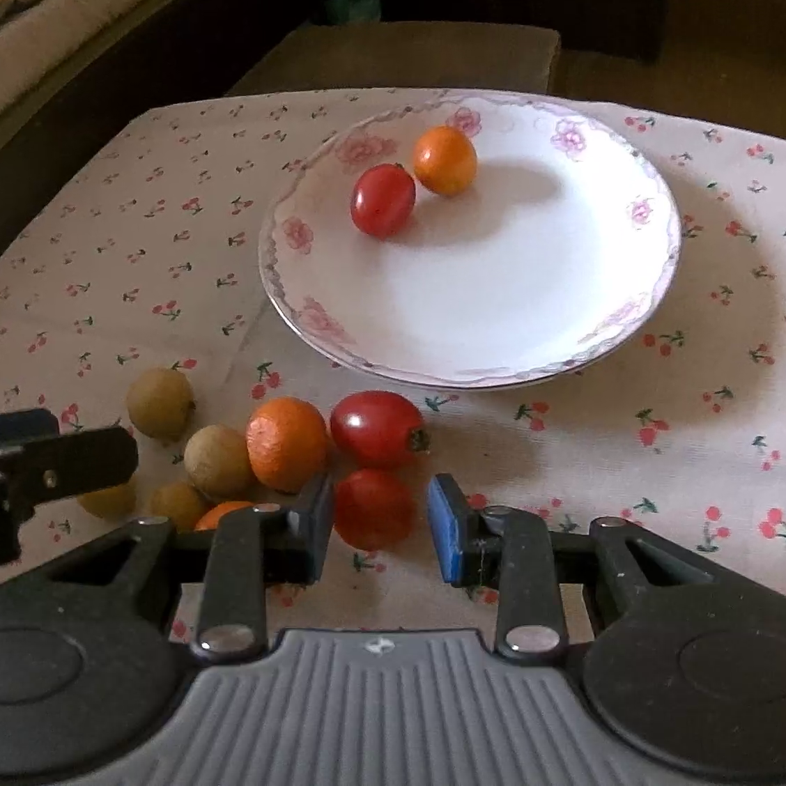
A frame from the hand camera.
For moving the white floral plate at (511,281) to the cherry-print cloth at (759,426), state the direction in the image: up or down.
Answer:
down
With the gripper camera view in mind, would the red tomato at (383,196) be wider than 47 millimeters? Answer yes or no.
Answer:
no
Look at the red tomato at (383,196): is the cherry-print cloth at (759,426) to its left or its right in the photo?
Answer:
right
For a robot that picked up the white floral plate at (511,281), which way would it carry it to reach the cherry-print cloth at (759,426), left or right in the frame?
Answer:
right
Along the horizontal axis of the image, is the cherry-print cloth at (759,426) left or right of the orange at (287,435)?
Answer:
right
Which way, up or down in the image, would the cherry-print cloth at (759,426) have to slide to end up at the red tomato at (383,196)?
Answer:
up
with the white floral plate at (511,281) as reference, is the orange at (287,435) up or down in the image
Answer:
down
